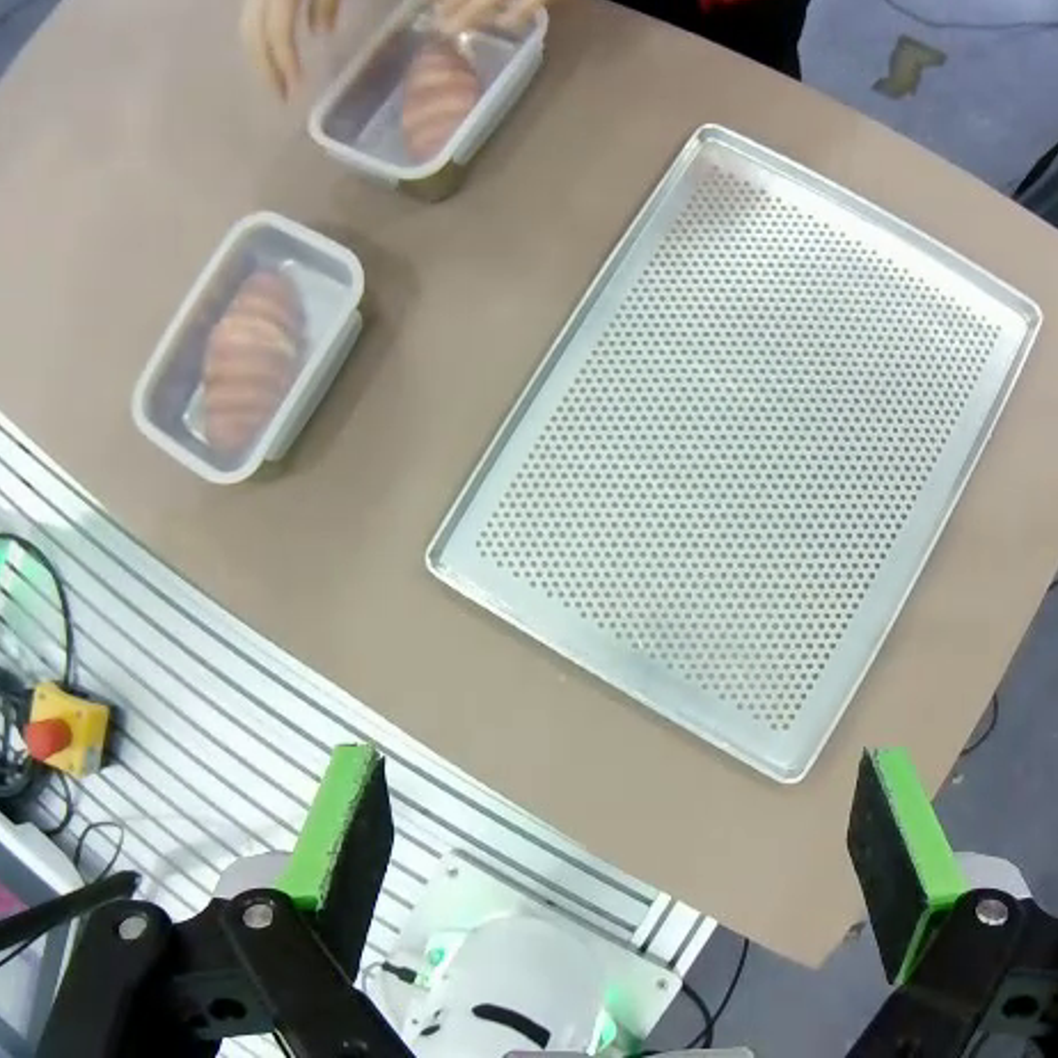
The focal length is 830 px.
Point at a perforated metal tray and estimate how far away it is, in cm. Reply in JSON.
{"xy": [706, 507], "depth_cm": 57.8}
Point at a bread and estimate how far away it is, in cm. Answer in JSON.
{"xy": [443, 85], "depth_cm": 62.0}
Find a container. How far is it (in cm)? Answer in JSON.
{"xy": [264, 243], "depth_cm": 57.8}
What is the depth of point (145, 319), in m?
0.617
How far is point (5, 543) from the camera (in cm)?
74.0
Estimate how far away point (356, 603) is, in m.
0.583
